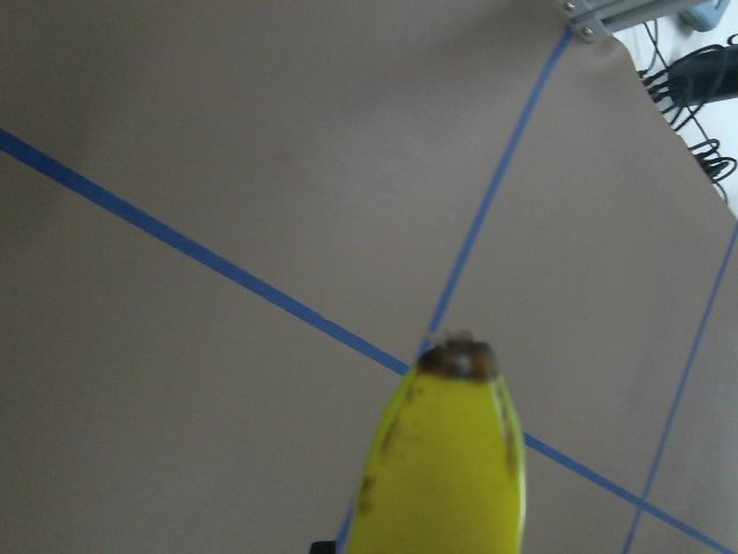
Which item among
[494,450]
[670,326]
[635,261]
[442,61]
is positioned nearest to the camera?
[494,450]

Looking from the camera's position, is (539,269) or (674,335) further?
(674,335)

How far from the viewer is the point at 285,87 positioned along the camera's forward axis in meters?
0.367

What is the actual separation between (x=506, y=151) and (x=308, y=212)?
20.5cm

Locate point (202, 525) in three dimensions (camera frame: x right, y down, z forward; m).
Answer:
(-0.112, 0.166, 0.360)

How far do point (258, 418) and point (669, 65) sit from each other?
2.516ft

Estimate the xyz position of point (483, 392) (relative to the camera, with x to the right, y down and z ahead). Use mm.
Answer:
(32, 32, 151)

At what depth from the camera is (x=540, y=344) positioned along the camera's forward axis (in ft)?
1.723

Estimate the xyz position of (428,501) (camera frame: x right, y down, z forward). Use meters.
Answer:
(0.013, 0.047, 0.114)

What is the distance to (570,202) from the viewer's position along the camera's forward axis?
53.3cm

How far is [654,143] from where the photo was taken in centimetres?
60.0

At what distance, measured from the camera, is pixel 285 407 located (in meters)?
0.386

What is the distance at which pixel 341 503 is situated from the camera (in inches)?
16.41

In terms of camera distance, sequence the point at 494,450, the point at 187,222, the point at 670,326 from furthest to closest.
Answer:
the point at 670,326, the point at 187,222, the point at 494,450

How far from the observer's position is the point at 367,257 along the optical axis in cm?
41.3

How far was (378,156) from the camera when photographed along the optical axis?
16.20 inches

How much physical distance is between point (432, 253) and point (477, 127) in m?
0.117

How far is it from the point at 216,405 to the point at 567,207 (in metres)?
0.379

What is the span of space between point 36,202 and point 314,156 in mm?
175

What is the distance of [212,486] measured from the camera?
1.187 ft

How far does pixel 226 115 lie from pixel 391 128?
129mm

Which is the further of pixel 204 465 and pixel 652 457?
pixel 652 457

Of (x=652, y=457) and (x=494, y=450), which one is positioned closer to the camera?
(x=494, y=450)
